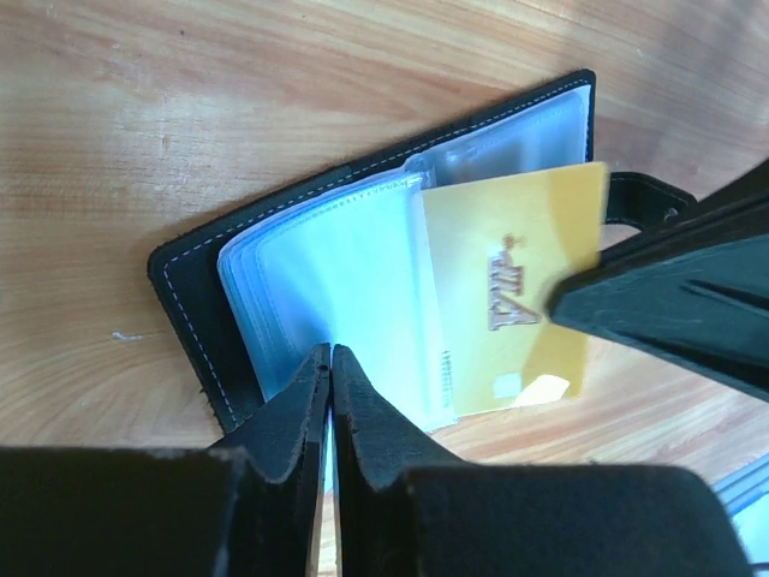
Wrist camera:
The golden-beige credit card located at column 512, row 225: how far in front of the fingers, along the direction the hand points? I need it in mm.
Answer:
~27 millimetres.
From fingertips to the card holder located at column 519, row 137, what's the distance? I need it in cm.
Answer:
~9.1 centimetres.
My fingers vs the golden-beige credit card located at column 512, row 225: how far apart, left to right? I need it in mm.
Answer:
Right: 52 millimetres.
